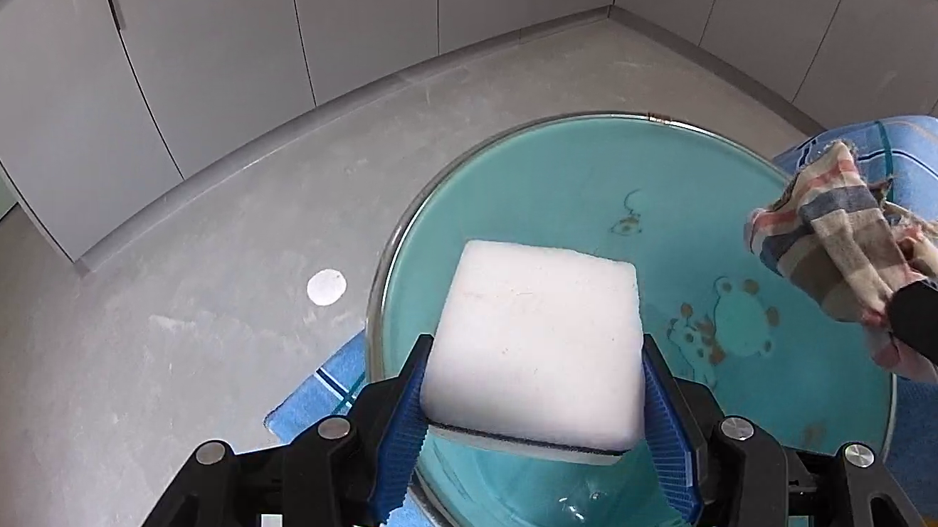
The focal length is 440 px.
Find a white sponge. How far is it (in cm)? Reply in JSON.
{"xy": [534, 367], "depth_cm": 10.1}
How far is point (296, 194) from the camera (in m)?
0.927
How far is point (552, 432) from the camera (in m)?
0.092
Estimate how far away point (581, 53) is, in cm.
144.4
